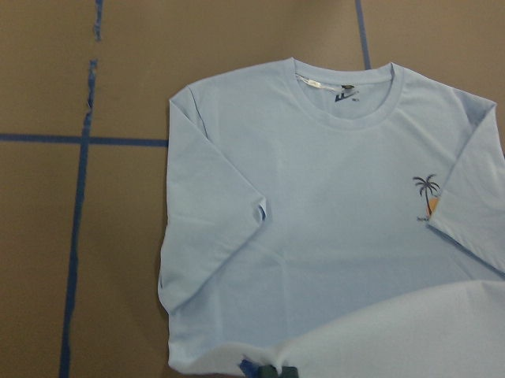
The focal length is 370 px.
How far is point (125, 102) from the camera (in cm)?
48.2
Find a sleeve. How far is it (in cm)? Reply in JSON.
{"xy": [216, 209], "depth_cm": 46.1}
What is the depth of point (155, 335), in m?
0.411
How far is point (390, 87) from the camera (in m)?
0.561
